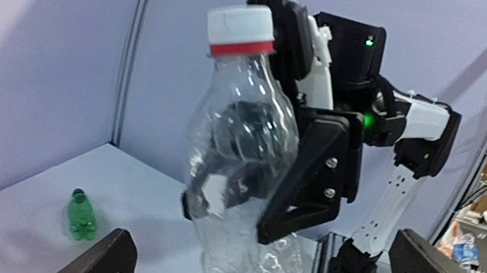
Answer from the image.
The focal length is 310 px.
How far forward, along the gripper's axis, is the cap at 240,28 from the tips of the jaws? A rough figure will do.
About 6 centimetres
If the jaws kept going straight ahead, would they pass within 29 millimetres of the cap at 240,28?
No
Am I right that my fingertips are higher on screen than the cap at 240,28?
No
